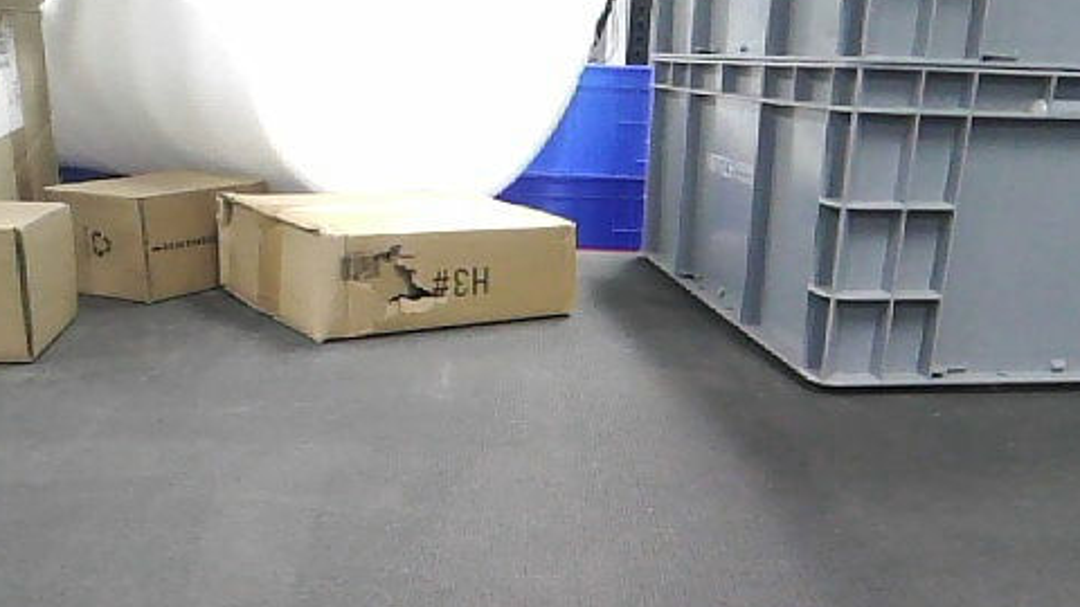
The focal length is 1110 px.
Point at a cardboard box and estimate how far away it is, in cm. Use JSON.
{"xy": [336, 264], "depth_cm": 88.4}
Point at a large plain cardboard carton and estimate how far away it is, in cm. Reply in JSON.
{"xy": [145, 230], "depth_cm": 99.2}
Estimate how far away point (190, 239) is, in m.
1.032
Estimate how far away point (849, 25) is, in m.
0.740
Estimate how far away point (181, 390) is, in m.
0.768
